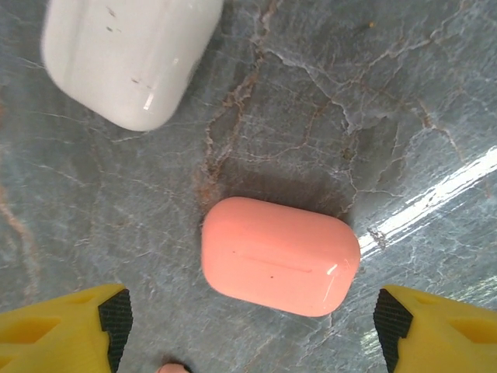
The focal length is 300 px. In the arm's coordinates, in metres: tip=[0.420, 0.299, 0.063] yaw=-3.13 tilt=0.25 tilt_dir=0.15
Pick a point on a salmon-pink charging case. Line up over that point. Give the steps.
Salmon-pink charging case: at (289, 259)
Going straight down, the gripper lands at: (264, 260)
Offset right in the picture ≈ 0.008 m
Offset up in the picture ≈ 0.001 m
Picture right, in the arm's axes = (cos(yaw), sin(yaw)) = (cos(-3.13), sin(-3.13)) = (-1.000, -0.012)
Picture up, in the arm's axes = (-sin(yaw), cos(yaw)) = (0.012, -1.000)
Move = offset right * picture right + offset up * picture up = 0.008 * (-1.000, -0.012) + 0.001 * (0.012, -1.000) = (-0.008, -0.001) m
Goal = tip + move = (0.420, 0.299) + (-0.008, -0.001) = (0.412, 0.298) m
Distance to move = sqrt((-0.008)^2 + (-0.001)^2) = 0.008 m
Already lined up (within 0.02 m)? 0.008 < 0.02, so yes
